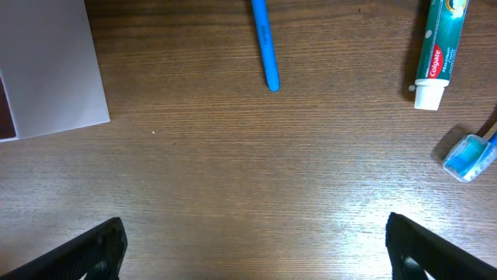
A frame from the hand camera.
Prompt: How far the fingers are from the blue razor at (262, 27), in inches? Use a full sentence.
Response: Measured at the fingertips, my distance to the blue razor at (262, 27) is 6.5 in.

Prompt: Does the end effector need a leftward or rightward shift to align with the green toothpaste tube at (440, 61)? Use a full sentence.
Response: Compared with the jaws, the green toothpaste tube at (440, 61) is off to the right.

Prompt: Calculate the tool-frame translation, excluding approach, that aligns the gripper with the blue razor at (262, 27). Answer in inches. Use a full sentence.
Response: Aligning the claw with the blue razor at (262, 27) in the gripper's own frame takes 0.5 in to the right and 2.7 in up.

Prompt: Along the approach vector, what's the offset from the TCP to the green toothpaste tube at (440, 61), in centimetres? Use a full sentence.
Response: Measured along the approach axis, the fingertips are short of the green toothpaste tube at (440, 61) by 12.4 cm.

